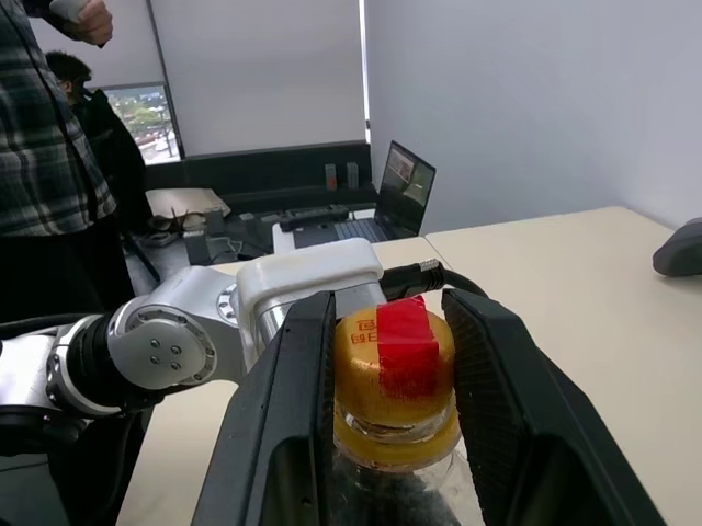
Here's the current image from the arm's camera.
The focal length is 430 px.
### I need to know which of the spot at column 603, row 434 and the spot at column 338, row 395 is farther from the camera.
spot at column 338, row 395

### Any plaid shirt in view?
yes

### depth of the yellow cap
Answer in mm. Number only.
87

